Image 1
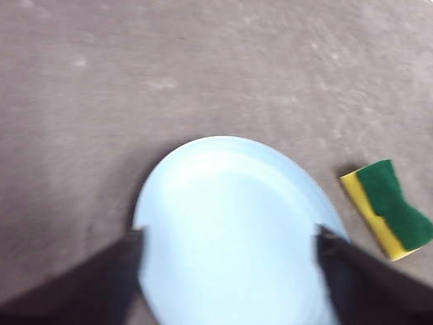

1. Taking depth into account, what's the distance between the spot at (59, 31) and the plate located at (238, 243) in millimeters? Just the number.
266
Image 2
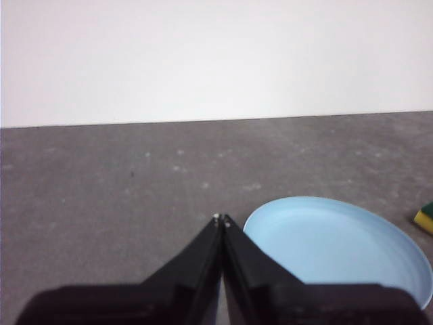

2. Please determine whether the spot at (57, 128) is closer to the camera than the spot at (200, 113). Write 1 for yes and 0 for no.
1
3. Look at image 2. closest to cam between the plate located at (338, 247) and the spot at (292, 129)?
plate located at (338, 247)
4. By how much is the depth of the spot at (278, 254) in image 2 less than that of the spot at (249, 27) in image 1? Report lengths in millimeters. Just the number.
156
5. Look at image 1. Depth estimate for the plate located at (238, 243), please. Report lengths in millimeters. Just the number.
323
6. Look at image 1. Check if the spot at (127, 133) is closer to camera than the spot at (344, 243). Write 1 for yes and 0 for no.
0
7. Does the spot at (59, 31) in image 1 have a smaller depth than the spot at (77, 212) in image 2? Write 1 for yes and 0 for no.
1
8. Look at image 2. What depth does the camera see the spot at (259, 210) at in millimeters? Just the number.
405
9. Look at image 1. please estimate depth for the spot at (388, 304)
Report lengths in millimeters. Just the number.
83
